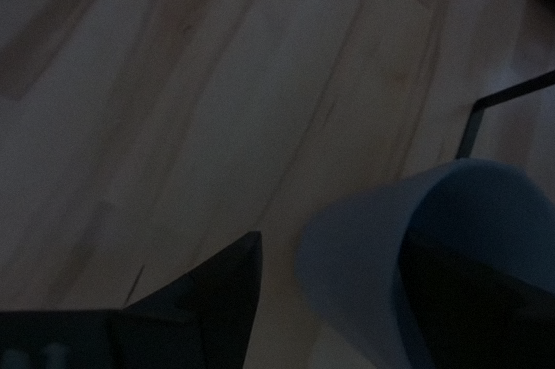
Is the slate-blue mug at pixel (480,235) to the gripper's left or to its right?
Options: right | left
right
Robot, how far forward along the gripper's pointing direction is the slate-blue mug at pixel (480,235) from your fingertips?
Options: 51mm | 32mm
32mm
